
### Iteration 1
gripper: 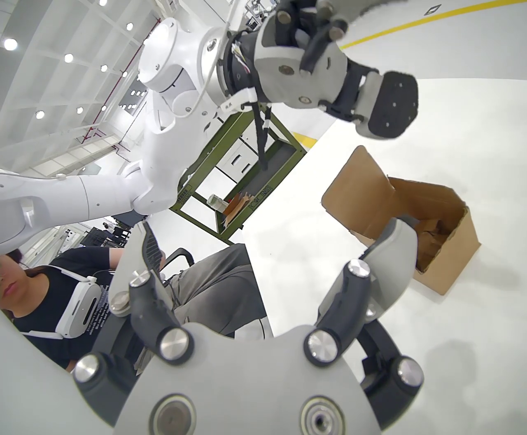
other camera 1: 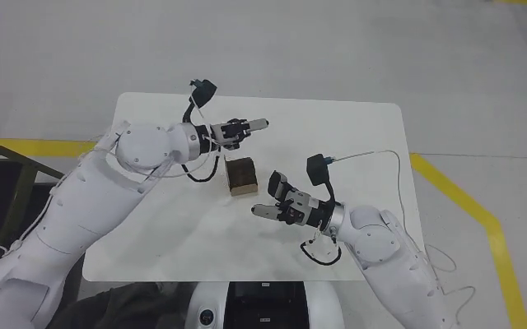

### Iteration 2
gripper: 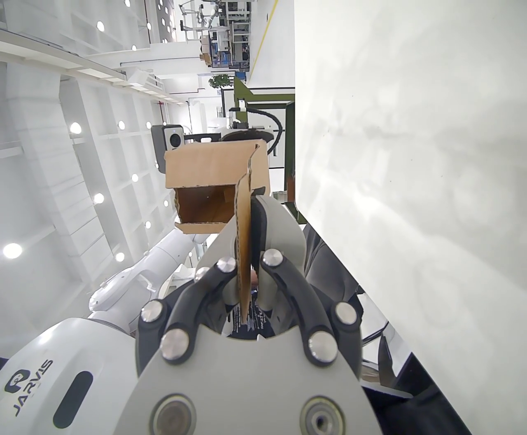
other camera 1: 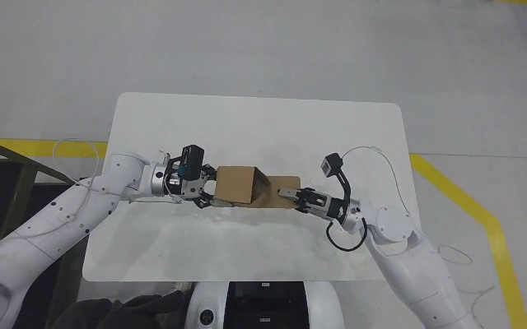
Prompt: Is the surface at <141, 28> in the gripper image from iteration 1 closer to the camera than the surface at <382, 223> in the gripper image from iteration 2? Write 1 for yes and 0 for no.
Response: 0

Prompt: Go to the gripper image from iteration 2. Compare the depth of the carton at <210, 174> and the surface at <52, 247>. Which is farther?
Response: the surface at <52, 247>


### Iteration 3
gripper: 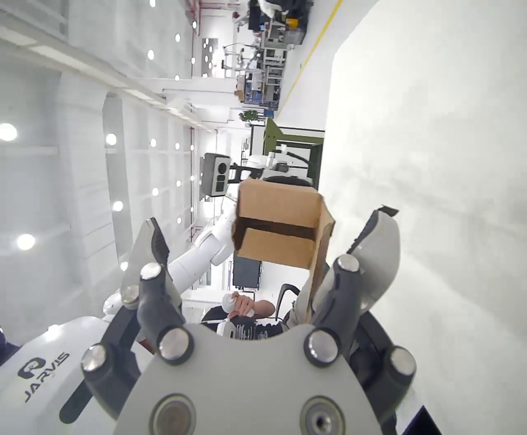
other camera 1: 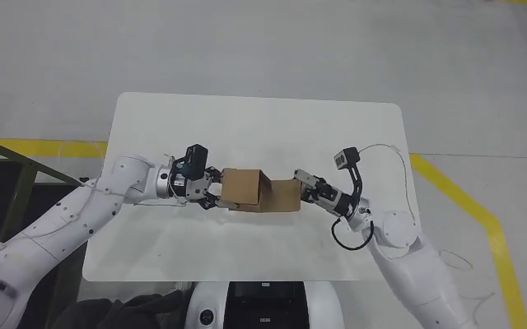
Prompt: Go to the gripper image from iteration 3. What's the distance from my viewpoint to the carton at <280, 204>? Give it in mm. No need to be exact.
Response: approx. 181 millimeters

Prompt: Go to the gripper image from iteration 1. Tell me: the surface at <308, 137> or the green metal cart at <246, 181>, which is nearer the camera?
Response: the green metal cart at <246, 181>

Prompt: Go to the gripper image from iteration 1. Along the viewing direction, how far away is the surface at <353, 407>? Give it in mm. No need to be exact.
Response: approx. 44 millimeters

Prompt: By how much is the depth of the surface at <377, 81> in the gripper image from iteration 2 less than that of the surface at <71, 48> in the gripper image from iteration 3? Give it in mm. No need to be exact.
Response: 2312 millimeters

